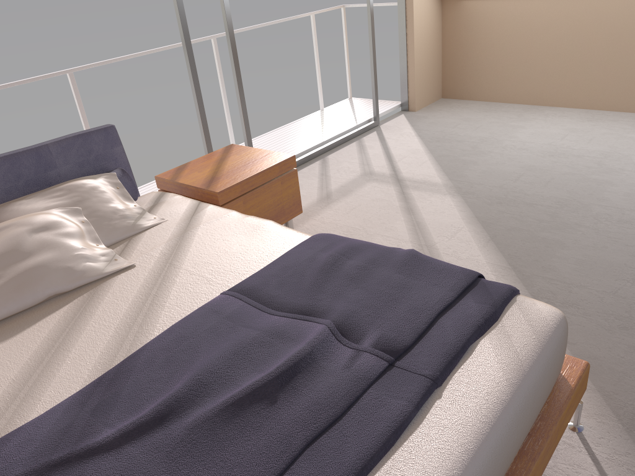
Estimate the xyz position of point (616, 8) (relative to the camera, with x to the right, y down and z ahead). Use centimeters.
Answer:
(263, -201, 483)

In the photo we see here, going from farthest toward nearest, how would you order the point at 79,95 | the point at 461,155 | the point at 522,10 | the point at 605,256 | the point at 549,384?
the point at 522,10
the point at 461,155
the point at 79,95
the point at 605,256
the point at 549,384

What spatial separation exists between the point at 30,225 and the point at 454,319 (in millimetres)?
1688

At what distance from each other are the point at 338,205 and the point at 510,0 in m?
3.05

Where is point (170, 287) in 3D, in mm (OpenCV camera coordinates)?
(-557, 186, 2079)

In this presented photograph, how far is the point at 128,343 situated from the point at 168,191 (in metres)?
1.55

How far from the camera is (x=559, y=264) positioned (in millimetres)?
2973

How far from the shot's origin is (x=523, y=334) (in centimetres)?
163

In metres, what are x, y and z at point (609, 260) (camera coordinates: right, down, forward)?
(1.57, 0.12, 2.96)

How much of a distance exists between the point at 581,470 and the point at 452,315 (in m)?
0.72

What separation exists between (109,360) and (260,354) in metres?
0.50

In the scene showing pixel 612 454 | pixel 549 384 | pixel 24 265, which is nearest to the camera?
pixel 549 384

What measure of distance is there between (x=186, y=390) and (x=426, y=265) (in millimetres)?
945

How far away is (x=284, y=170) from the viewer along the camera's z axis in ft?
10.7

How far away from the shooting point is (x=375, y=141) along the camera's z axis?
5.15 meters

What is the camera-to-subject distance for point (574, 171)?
4049mm

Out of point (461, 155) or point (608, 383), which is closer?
point (608, 383)

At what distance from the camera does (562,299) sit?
2698mm

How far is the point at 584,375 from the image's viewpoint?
183 cm

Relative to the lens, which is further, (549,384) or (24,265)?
(24,265)

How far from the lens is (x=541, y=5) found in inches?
205

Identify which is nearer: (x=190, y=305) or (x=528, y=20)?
(x=190, y=305)

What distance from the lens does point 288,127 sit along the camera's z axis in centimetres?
560
